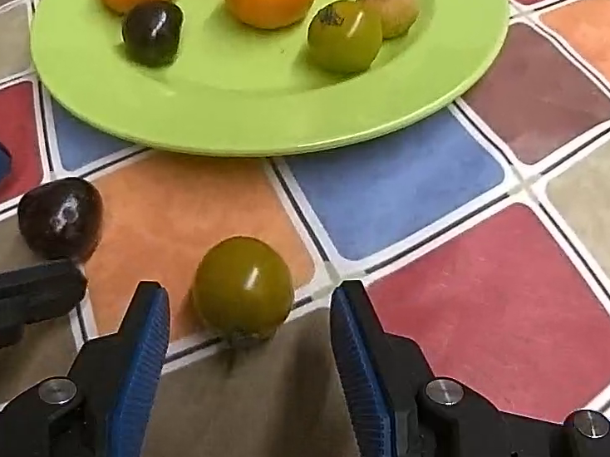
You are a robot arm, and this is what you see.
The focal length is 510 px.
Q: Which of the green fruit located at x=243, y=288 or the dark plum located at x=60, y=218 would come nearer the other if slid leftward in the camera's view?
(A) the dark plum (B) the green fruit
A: B
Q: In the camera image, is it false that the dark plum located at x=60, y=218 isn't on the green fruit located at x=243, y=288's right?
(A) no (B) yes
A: A
